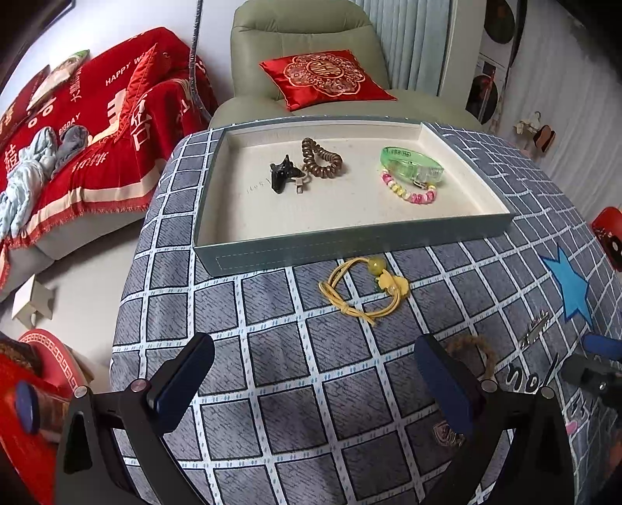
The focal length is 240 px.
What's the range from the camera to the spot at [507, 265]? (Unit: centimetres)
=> 18
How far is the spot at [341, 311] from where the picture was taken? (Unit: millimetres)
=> 155
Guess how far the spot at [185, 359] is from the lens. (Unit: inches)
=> 3
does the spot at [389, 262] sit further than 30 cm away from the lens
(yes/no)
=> no
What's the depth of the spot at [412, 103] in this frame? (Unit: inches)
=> 28
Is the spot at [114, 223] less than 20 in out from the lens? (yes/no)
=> no
